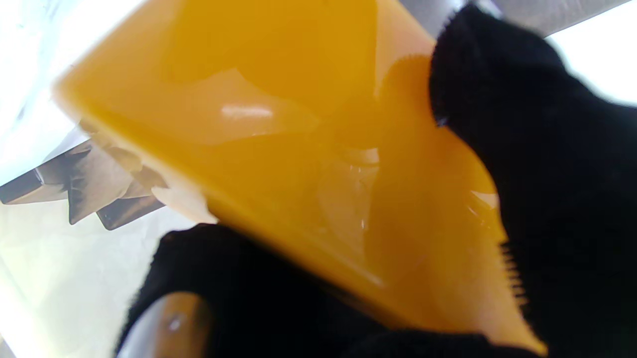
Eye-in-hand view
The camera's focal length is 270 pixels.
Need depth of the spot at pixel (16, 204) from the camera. The spot at pixel (16, 204) sits about 51.0 centimetres away.
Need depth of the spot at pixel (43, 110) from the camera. The spot at pixel (43, 110) sits about 32.4 centimetres away.
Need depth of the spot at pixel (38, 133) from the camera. The spot at pixel (38, 133) sits about 37.6 centimetres away.
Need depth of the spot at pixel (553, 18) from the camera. The spot at pixel (553, 18) sits about 48.6 centimetres away.
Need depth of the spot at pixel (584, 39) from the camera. The spot at pixel (584, 39) sits about 49.3 centimetres away.
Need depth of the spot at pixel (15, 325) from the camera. The spot at pixel (15, 325) sits about 52.5 centimetres away.
